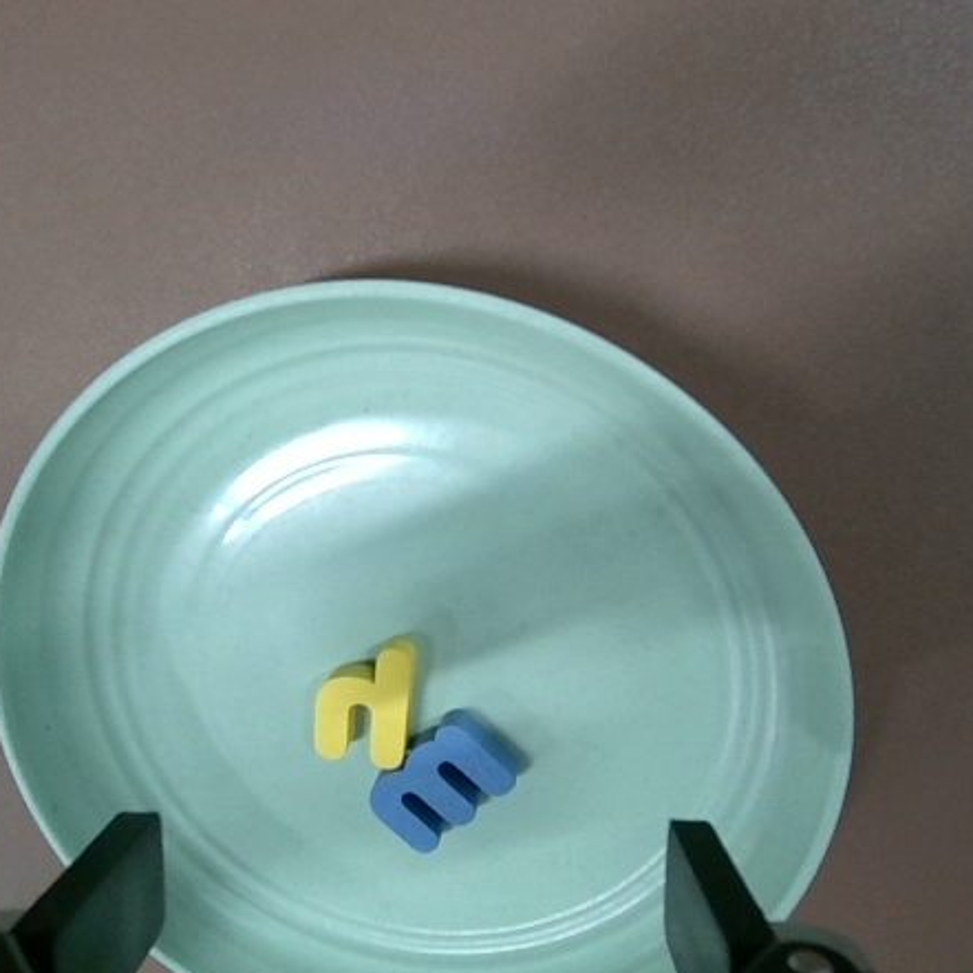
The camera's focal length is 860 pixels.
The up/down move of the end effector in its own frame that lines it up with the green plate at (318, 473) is 0.074 m up.
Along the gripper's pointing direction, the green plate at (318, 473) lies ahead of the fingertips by 0.043 m.
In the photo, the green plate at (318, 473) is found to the left of the gripper.
